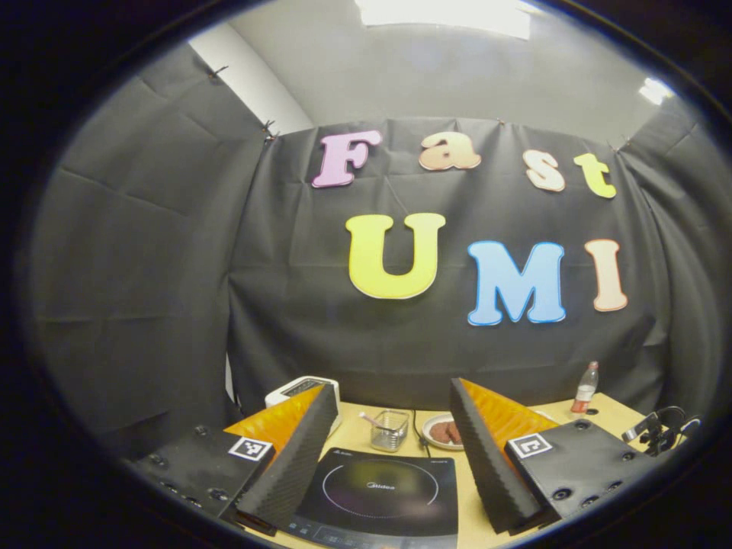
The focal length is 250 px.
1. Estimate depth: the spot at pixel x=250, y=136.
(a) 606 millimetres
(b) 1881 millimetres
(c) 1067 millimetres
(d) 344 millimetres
(c) 1067 millimetres
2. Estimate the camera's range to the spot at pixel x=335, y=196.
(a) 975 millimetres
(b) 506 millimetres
(a) 975 millimetres
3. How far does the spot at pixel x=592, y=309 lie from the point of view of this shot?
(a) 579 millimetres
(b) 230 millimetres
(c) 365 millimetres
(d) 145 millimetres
(a) 579 millimetres
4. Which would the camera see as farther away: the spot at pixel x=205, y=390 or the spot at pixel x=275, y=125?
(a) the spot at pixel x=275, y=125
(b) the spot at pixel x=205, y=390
(a) the spot at pixel x=275, y=125
